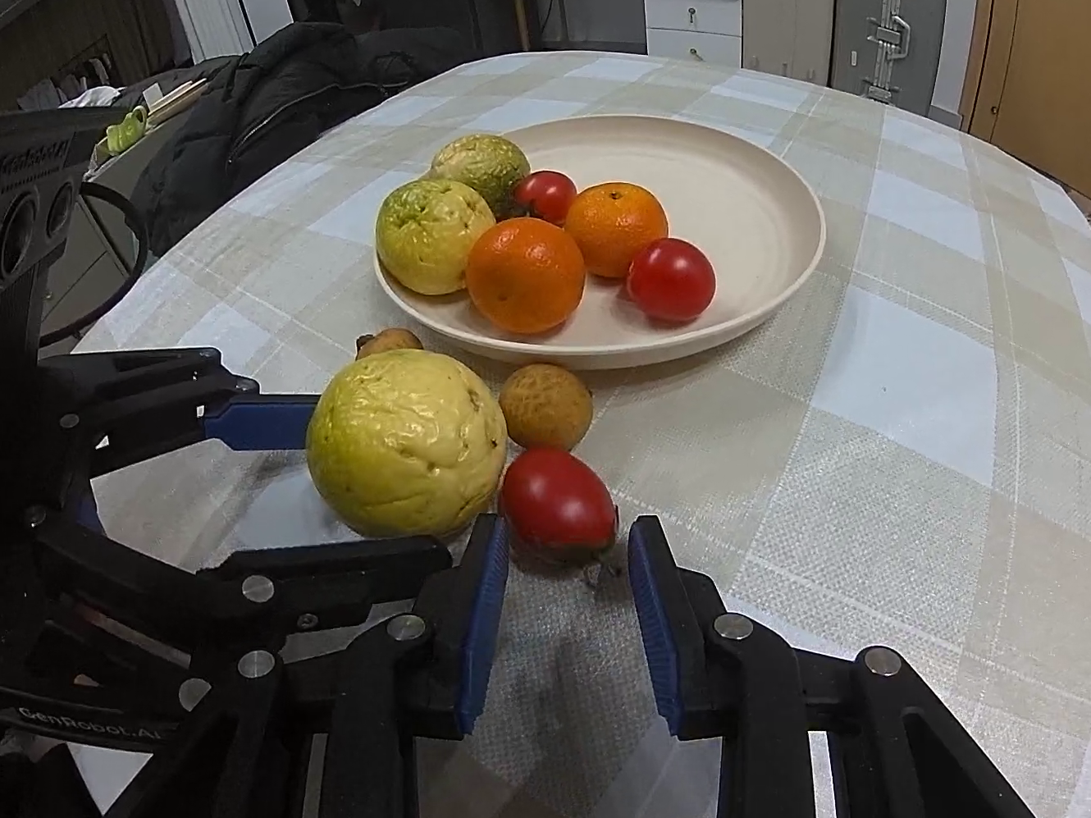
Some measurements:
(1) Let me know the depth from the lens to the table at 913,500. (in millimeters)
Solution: 133 millimeters
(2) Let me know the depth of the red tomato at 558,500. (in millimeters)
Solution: 118 millimeters
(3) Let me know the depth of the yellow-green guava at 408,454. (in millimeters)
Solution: 110 millimeters
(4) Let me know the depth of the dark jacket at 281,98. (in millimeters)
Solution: 592 millimeters
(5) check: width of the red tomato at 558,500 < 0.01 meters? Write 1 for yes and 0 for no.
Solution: 0
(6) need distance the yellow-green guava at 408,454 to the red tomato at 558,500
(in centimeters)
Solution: 3.6 centimeters
